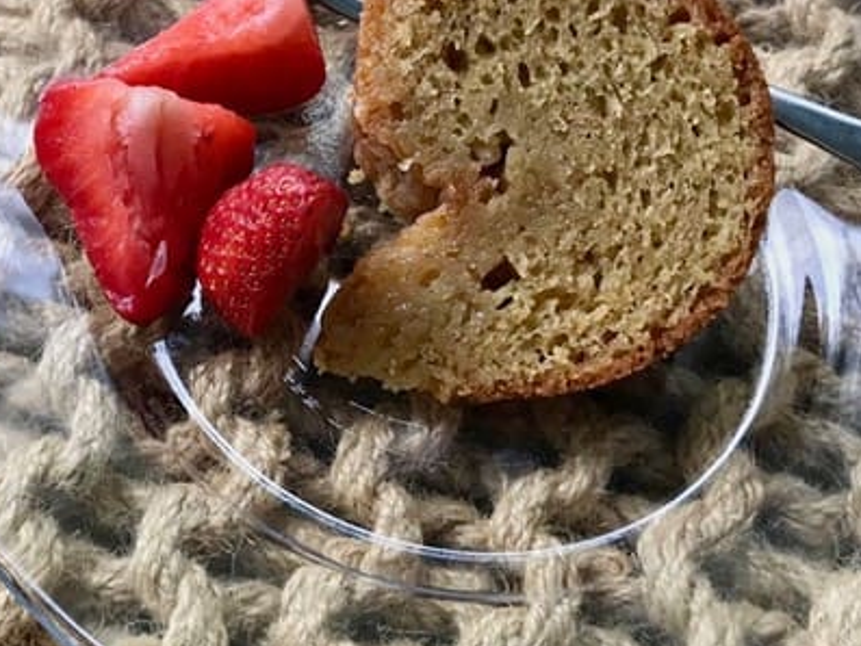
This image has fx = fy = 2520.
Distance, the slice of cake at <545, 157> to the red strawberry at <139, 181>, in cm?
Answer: 6.9 cm
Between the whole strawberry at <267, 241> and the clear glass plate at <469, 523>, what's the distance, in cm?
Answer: 5.7 cm
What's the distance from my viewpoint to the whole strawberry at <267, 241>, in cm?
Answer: 41.7 cm
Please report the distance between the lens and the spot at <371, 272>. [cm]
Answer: 42.2 cm
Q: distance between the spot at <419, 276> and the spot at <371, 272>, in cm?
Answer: 0.8 cm
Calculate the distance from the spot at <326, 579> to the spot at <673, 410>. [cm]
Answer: 6.8 cm
